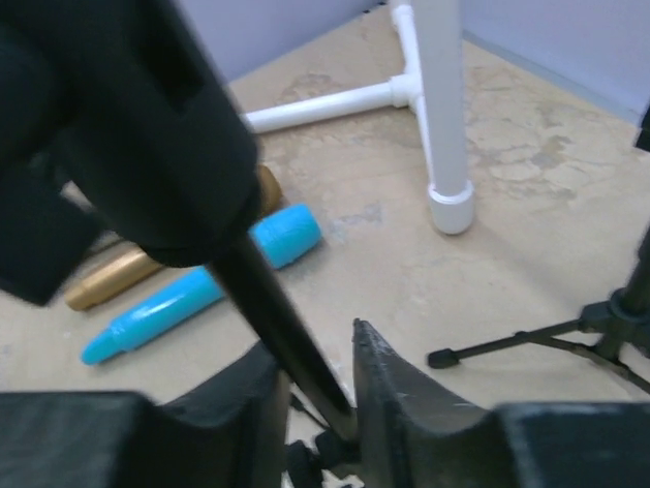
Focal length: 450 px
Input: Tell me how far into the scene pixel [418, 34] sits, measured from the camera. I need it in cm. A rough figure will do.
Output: 26
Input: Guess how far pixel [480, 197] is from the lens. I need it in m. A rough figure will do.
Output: 0.41
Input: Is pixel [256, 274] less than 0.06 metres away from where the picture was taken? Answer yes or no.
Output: No.
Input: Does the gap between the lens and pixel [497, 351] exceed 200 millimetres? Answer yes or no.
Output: Yes.
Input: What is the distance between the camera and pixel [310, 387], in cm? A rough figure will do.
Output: 11
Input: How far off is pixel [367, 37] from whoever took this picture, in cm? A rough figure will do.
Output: 63
